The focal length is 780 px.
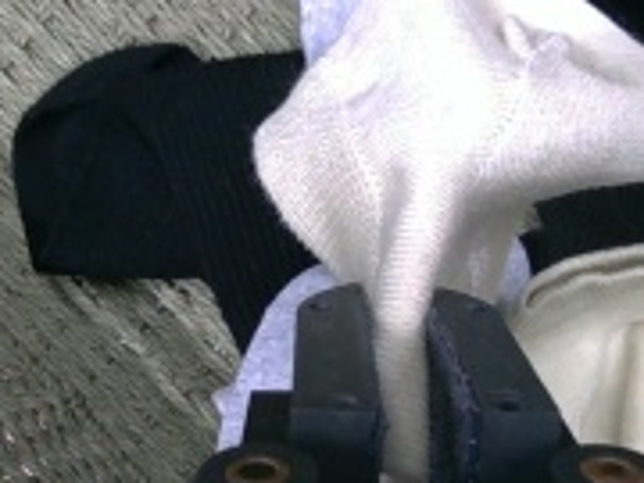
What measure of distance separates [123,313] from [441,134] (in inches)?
6.61

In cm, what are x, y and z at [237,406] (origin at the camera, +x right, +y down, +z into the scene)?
(-2.4, 4.8, 22.2)

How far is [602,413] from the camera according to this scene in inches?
8.65

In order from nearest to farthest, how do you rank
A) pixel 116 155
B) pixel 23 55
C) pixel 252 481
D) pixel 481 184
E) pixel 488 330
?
pixel 252 481 < pixel 488 330 < pixel 481 184 < pixel 116 155 < pixel 23 55

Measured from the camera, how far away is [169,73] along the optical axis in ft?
0.81

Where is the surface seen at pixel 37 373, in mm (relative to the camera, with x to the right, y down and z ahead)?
(-98, 46, 264)

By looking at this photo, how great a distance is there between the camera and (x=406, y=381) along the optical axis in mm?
117

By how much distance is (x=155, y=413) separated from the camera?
0.26 m

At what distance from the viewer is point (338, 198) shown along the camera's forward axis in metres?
0.14

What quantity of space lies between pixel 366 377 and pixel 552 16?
3.54 inches

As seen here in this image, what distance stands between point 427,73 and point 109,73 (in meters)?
0.15

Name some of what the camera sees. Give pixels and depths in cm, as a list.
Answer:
- black sock (155,180): 24.9 cm

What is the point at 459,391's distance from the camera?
3.39 inches

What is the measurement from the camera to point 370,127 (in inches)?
5.46

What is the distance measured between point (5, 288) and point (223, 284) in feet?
0.28

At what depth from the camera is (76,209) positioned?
9.85 inches

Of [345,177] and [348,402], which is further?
[345,177]

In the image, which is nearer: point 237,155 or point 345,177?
point 345,177
